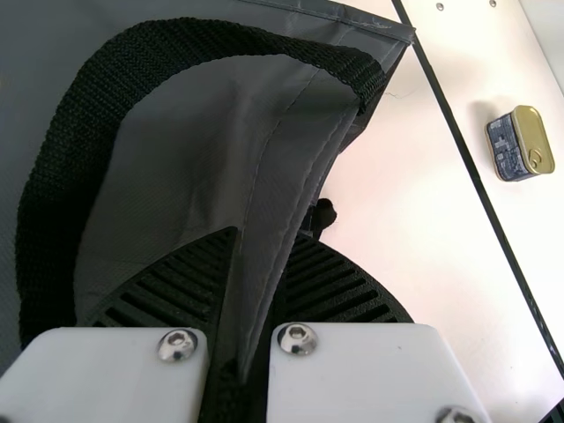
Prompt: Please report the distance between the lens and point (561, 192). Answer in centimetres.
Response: 54.2 centimetres

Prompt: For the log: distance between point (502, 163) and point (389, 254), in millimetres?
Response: 248 millimetres

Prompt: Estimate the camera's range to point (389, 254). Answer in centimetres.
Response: 38.7 centimetres

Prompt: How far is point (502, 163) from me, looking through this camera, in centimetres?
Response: 48.8 centimetres

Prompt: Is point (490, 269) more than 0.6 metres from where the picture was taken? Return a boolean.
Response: false

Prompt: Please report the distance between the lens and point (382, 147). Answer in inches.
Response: 16.4 inches

